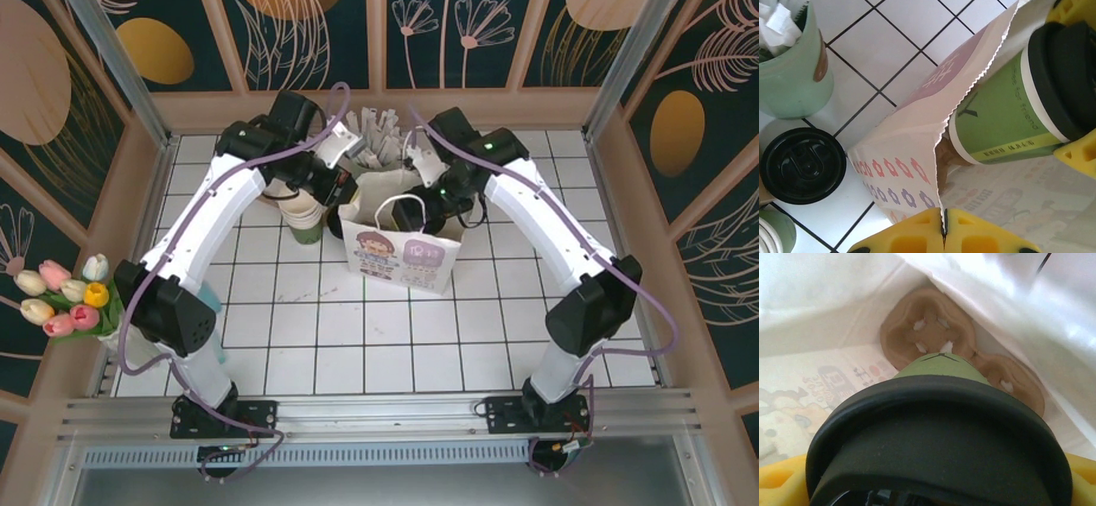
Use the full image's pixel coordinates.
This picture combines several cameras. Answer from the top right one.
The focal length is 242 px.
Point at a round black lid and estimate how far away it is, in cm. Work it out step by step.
Location: (802, 166)
Edges: (775, 138), (831, 193)
Apparent size = √((831 − 775)² + (193 − 138)²) = 78 px
Physical size ≈ 9.3 cm
Depth = focal length × physical size / apparent size = 242 × 9.3 / 78 = 28.9 cm
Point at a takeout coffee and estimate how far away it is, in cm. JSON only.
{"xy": [1003, 110], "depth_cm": 15.8}
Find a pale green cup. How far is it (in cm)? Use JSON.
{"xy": [784, 77], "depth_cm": 21.0}
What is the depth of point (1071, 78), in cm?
12.7
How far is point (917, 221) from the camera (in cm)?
8.0
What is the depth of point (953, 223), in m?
0.078
